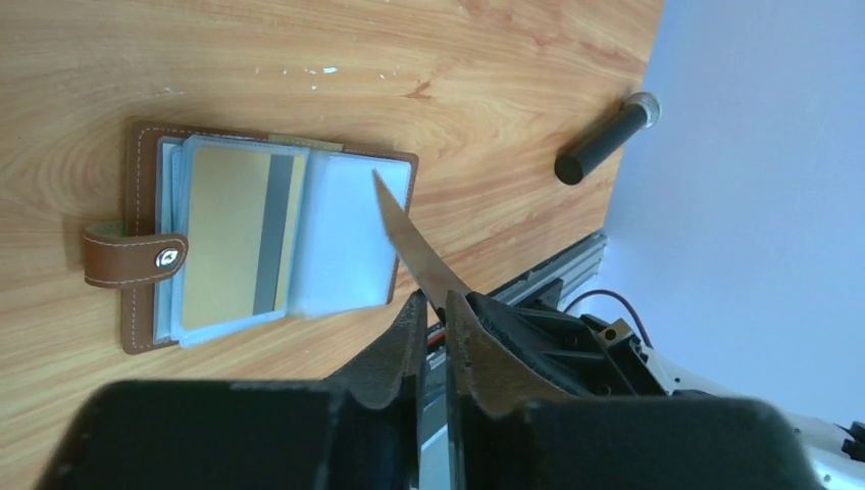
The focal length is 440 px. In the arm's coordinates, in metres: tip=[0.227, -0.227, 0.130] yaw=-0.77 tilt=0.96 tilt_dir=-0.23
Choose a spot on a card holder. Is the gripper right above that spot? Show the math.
Card holder: at (247, 245)
Going straight down, the gripper lands at: (256, 217)
Error right in the image ≈ -0.007 m
Error up in the image ≈ -0.013 m
Image right, in the arm's axes = (cos(yaw), sin(yaw)) = (cos(-0.77), sin(-0.77)) = (0.718, -0.696)
Image up, in the arm's axes = (-sin(yaw), cos(yaw)) = (0.696, 0.718)
Move = error right × image right + error up × image up = -0.007 × (0.718, -0.696) + (-0.013) × (0.696, 0.718) = (-0.014, -0.004) m
New position = tip + move = (0.227, -0.227) + (-0.014, -0.004) = (0.213, -0.231) m
Distance to move = √((-0.014)² + (-0.004)²) = 0.015 m
Lined up (within 0.02 m)? 0.015 < 0.02, so yes
